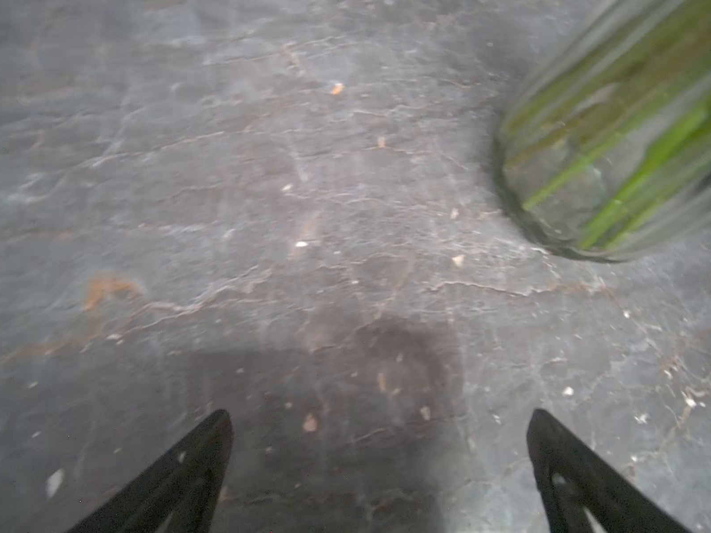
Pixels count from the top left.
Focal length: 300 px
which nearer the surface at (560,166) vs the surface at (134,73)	the surface at (560,166)
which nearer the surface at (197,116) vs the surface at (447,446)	the surface at (447,446)
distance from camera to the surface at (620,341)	14.5 centimeters
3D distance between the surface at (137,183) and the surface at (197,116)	4.1 centimeters
